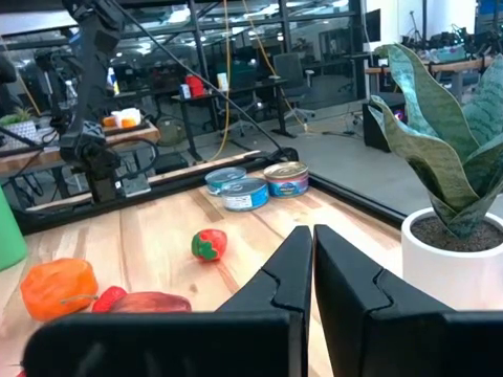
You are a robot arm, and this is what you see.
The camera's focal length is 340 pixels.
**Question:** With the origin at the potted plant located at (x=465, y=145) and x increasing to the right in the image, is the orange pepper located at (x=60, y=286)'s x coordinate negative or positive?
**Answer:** negative

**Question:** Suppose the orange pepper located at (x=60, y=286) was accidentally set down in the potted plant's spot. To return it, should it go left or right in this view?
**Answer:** left

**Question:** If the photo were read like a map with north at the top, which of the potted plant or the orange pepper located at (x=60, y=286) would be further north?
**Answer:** the potted plant

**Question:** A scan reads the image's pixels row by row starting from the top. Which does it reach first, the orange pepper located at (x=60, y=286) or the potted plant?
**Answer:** the potted plant

